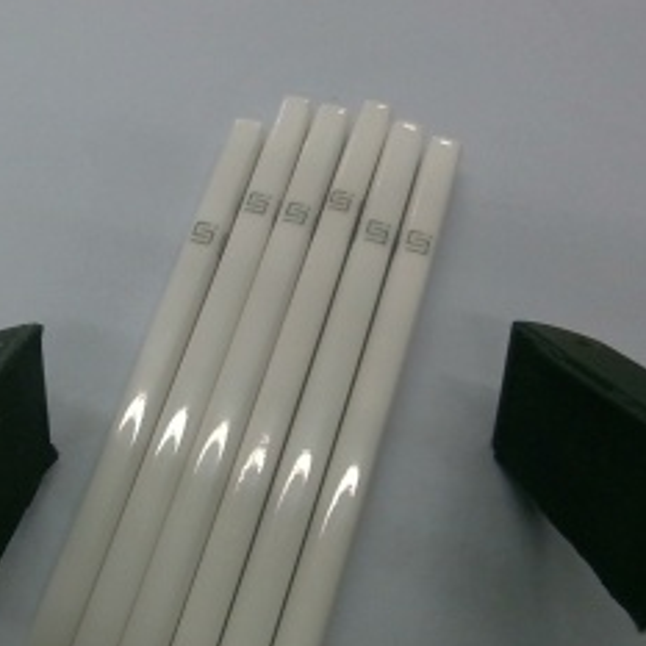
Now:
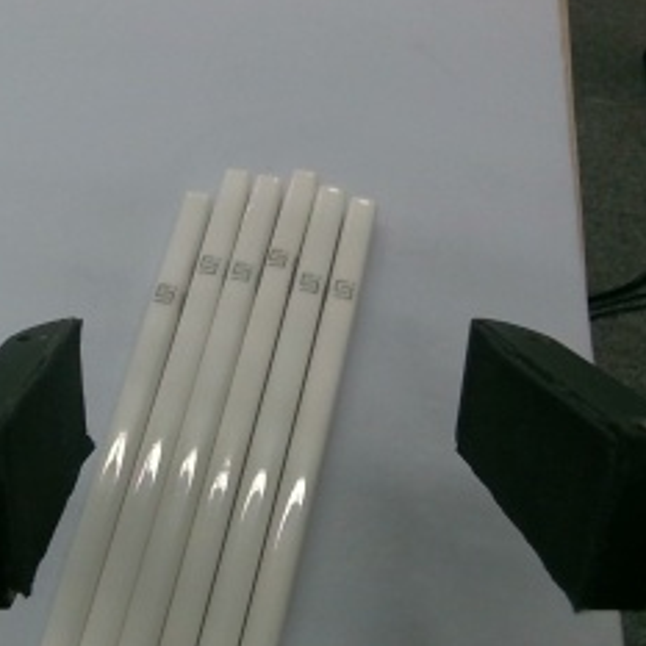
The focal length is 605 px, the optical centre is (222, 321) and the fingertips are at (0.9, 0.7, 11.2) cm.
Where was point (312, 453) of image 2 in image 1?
[369, 433]
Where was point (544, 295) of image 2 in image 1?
out of view
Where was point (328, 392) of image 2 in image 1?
[394, 359]
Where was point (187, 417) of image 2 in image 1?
[220, 380]
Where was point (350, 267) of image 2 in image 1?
[427, 217]
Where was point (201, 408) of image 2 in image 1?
[237, 370]
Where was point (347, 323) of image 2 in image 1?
[421, 280]
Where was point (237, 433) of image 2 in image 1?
[279, 402]
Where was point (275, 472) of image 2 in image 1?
[323, 453]
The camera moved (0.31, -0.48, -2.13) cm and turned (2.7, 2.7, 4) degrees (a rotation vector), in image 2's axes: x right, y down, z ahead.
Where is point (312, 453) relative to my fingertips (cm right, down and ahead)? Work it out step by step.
Match in image 1: (369, 433)
Lens distortion: small
Corrected for the turn = (369, 433) rotated by (-2.7, -2.7, -4) degrees = (349, 452)
Parallax in x = 349 - 312 = 37 px
Pixels from centre = 349 - 222 = 127 px
Depth = (focal length * move right - pixels from centre * move ahead) / parallax = (605 * 0.31 - 127 * (-2.13)) / 37 = (187.55 - (-270.51)) / 37 = 458.06 / 37 = 12.4 cm
Right of the camera = (x - centre x) * depth / focal length = (312 - 222) * 12.4 / 605 = 1.8 cm
Down from the camera = (y - centre y) * depth / focal length = (453 - 321) * 12.4 / 605 = 2.7 cm
Offset = (right, down, depth) - fingertips = (1.8, 2.7, 12.4) - (0.9, 0.7, 11.2) = (0.9, 2.0, 1.2) cm
Would closing now pinch that exact spot? no
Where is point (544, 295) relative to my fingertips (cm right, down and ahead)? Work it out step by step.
Match in image 1: out of view, so can't triangulate
Depth by eye ≈ 14.5 cm
Right of the camera = (x - centre x) * depth / focal length = (544 - 222) * 14.5 / 605 = 7.7 cm
Down from the camera = (y - centre y) * depth / focal length = (295 - 321) * 14.5 / 605 = -0.6 cm
Offset = (right, down, depth) - fingertips = (7.7, -0.6, 14.5) - (0.9, 0.7, 11.2) = (6.8, -1.3, 3.3) cm
Would closing now pinch that exact spot? no
